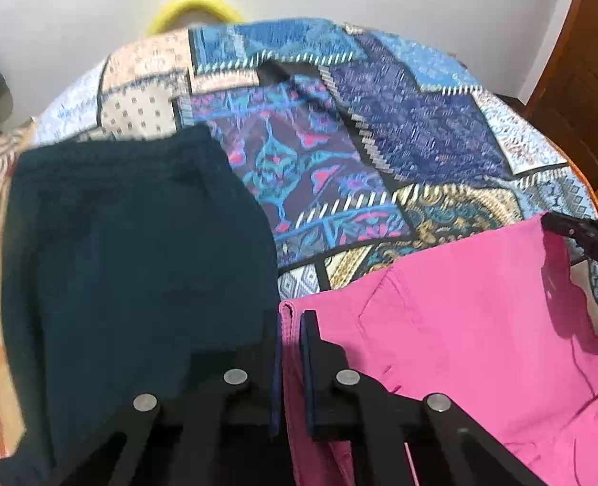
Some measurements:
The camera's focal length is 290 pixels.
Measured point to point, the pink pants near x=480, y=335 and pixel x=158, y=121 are 0.373 m apart.
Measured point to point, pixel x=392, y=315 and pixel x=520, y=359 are 0.103 m apart.
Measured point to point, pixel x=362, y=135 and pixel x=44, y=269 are 0.331 m apart.
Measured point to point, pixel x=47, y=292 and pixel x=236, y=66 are 0.339 m apart.
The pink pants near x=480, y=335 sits 0.151 m from the camera.
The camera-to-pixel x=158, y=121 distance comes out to 0.296 m.
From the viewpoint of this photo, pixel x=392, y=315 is 0.144 m away.
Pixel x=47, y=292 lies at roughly 0.135 m from the camera.
